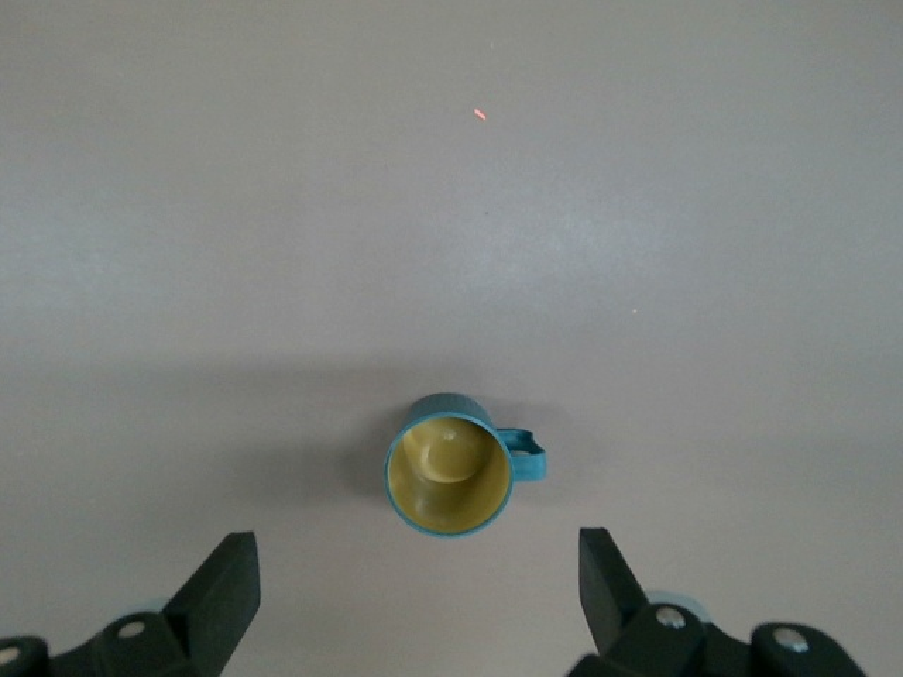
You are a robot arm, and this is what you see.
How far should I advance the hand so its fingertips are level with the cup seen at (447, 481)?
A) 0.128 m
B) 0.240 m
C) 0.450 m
B) 0.240 m
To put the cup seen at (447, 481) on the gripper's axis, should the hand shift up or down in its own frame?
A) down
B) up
A) down
